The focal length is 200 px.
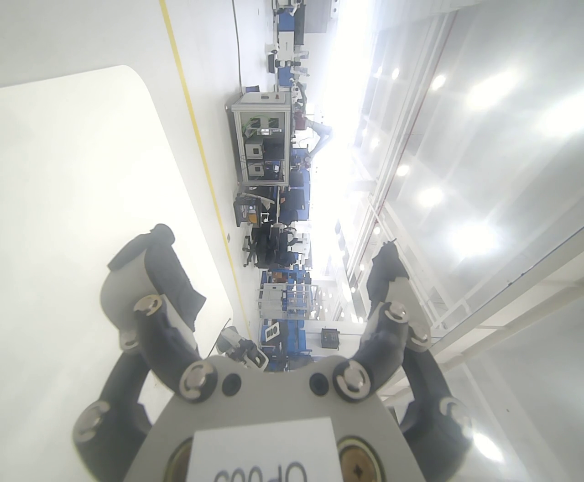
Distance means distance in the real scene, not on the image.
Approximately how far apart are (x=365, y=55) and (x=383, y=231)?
18.539ft

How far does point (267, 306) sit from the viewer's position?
6584 millimetres

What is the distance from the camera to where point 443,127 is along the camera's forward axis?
16.941 feet

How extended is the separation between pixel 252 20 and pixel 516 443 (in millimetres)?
8869

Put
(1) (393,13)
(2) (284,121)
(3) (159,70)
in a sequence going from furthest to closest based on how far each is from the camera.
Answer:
1. (1) (393,13)
2. (2) (284,121)
3. (3) (159,70)

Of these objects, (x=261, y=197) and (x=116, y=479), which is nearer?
(x=116, y=479)

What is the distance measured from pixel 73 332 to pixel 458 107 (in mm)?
7113

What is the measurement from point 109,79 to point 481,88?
667.2 centimetres

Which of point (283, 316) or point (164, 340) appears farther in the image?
point (283, 316)

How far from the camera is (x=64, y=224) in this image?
247mm

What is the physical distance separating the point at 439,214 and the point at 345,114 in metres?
4.45

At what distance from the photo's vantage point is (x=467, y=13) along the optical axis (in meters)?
4.55

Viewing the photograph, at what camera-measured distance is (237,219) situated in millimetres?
3573

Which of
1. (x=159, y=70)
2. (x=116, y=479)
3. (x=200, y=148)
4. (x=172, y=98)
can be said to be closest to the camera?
(x=116, y=479)

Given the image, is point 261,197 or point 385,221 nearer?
point 261,197

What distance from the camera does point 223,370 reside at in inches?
2.44

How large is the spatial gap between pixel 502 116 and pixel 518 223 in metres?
2.08

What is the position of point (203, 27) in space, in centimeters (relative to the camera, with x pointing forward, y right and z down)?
(212.8, -80.7, -221.4)

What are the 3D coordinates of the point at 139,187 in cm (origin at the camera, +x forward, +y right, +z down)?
(37.0, -25.7, -9.4)

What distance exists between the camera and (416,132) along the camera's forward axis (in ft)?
19.81

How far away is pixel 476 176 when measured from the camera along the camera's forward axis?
4.41 meters

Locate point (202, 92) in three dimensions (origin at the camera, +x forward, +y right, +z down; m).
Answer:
(2.154, -0.831, -1.556)

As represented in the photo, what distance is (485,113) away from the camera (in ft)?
13.86
